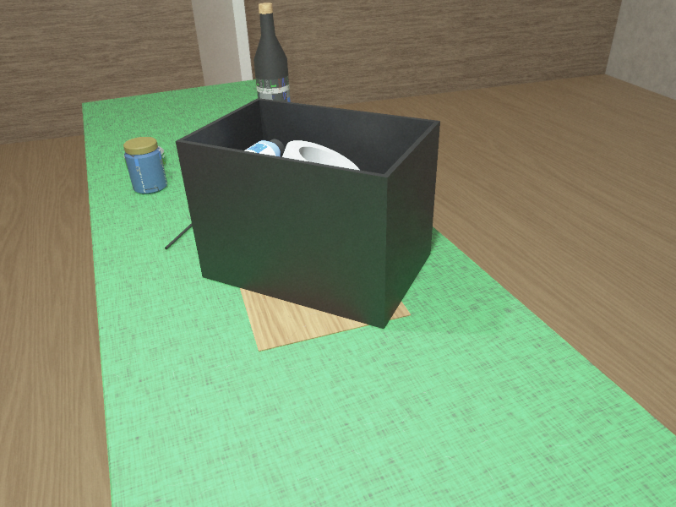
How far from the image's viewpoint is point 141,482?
54.6 centimetres

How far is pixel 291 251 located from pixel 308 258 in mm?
25

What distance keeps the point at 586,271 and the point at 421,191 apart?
1.567m

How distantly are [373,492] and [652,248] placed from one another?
2084 millimetres

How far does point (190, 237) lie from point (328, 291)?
1.079 ft

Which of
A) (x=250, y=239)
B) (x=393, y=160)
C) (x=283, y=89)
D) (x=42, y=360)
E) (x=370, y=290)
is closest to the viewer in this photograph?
(x=370, y=290)

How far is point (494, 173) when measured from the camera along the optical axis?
9.268ft

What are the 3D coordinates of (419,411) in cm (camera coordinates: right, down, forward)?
(9.1, 17.7, 61.0)

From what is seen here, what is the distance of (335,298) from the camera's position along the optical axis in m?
0.738

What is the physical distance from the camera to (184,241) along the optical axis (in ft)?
3.073

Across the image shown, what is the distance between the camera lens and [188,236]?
95.1 cm

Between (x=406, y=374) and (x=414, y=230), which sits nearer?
(x=406, y=374)

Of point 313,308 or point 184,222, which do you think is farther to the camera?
point 184,222

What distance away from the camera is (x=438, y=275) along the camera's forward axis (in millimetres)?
829

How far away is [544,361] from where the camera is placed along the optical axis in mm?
670

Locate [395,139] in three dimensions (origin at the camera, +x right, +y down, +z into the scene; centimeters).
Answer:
(8.3, -16.5, 79.5)

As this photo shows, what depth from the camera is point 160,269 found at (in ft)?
2.843
